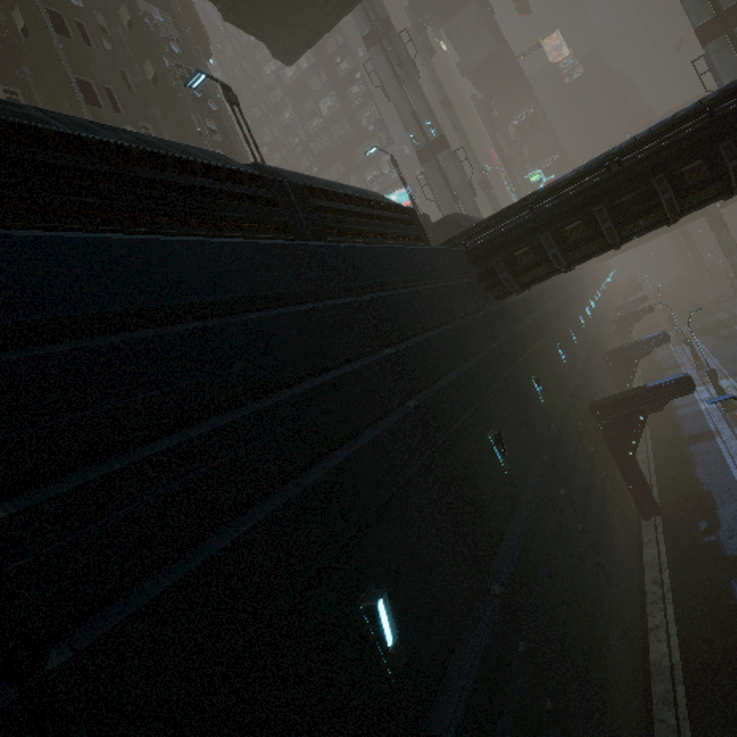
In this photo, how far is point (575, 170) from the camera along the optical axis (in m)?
11.8

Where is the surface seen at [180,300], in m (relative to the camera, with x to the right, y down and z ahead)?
(-1.81, -0.65, 4.72)

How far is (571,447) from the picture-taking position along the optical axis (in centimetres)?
1571

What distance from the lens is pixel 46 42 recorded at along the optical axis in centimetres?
1737

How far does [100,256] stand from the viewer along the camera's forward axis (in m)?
4.15

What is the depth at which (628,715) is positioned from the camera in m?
11.4

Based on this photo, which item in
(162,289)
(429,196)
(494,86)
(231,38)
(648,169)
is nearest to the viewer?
(162,289)

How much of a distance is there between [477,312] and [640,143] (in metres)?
5.46

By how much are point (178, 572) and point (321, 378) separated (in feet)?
9.79

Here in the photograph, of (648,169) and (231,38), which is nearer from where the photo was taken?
(648,169)

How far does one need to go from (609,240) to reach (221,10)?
19.1m

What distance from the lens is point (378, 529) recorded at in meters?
6.40

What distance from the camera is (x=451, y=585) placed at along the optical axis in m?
7.37

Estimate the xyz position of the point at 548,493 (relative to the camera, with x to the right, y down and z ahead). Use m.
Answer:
(4.10, 2.85, 12.09)

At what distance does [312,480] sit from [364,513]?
90 cm

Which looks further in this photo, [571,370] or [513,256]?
[571,370]

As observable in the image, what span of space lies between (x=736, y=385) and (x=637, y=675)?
2513 cm

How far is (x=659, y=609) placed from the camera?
15.7m

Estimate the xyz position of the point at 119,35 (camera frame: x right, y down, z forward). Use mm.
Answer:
(-11990, -16008, 23187)

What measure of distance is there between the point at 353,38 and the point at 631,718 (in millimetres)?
61827

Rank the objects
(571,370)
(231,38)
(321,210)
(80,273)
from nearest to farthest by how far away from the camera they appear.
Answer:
(80,273) → (321,210) → (571,370) → (231,38)

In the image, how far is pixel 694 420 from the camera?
95.6 ft
